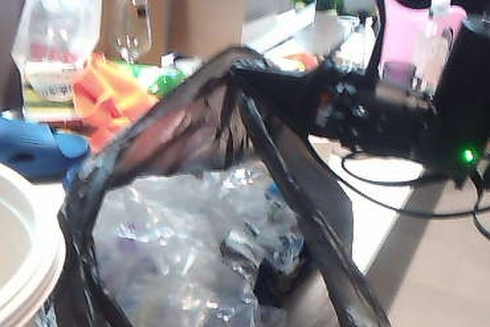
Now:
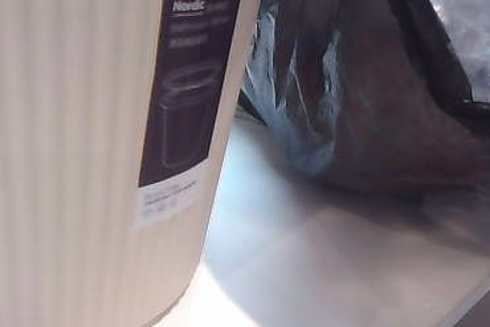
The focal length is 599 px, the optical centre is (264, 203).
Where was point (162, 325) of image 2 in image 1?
out of view
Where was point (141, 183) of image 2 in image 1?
out of view
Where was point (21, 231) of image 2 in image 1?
out of view
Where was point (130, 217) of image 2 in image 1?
out of view
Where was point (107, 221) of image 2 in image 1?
out of view
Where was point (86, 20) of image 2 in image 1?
out of view
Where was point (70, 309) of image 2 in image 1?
out of view
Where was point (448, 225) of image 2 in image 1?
out of view
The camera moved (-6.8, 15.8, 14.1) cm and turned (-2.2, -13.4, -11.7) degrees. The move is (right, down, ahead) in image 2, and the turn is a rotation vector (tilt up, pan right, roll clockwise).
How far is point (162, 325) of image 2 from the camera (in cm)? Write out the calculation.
Same point in image 1: out of view, so can't triangulate
Depth by eye ≈ 31.4 cm
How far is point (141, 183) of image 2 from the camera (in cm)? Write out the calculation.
Same point in image 1: out of view, so can't triangulate
Depth by eye ≈ 24.6 cm
